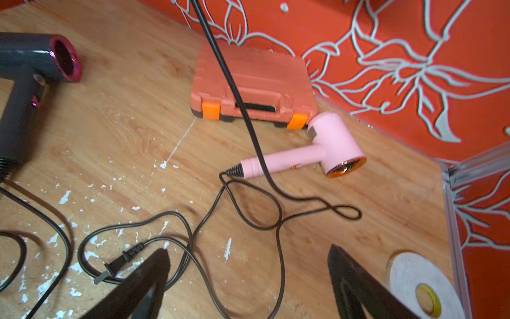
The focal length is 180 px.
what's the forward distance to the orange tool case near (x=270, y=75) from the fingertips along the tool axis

Around 0.377 m forward.

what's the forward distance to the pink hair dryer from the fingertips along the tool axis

Around 0.243 m forward.

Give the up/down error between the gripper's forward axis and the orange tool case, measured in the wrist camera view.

Target offset 0.058 m up.

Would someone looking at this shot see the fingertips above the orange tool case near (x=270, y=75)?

Nope.

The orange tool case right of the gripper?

yep

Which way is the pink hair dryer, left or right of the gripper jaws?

Right, judging by the image.

